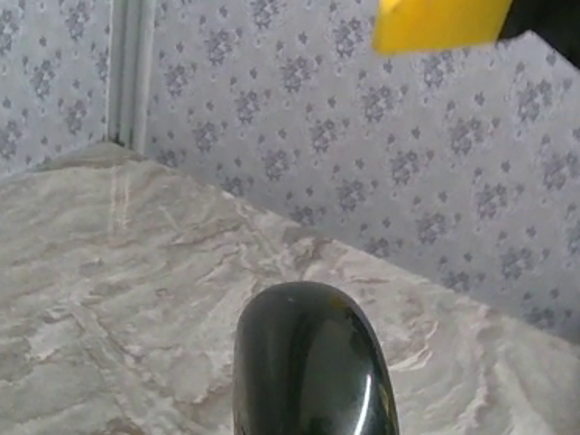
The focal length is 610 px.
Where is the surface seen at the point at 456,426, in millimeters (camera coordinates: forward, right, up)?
(537, 151, -189)

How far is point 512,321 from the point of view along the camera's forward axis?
27.54 inches

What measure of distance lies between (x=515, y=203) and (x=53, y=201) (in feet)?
1.803

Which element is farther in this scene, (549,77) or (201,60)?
(201,60)

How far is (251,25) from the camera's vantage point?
2.650ft

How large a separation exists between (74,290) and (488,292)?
1.671ft

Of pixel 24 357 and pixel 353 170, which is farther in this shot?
pixel 353 170

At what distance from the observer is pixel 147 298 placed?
23.97 inches

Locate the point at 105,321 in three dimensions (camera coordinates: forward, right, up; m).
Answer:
(0.567, -0.171, -0.097)

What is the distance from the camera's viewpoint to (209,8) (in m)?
0.826

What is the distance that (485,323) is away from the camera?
0.687 metres

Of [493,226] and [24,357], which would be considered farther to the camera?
[493,226]

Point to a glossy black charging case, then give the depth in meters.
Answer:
[317,417], 0.073 meters

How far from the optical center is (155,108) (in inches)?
36.44

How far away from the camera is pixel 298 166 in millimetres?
851

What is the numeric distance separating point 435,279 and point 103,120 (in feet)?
1.743

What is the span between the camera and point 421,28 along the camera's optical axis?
170 millimetres

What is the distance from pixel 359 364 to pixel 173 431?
0.435 metres
